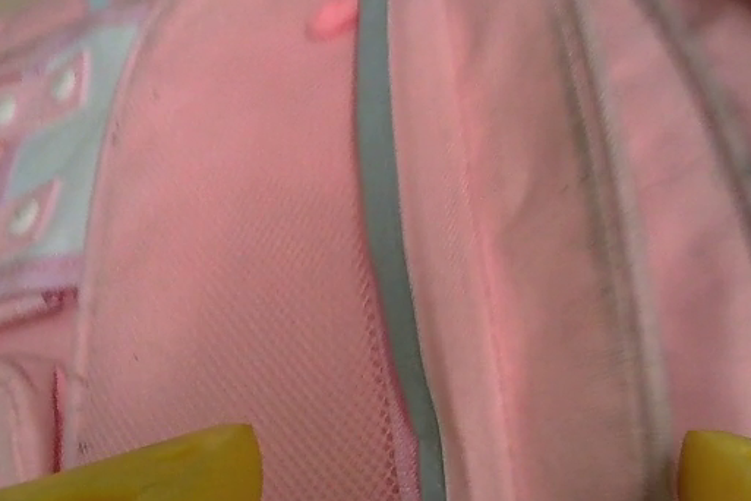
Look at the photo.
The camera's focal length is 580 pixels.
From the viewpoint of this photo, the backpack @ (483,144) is one hundred thirty-five millimetres away.
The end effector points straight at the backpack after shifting four millimetres right and thirty-four millimetres up.
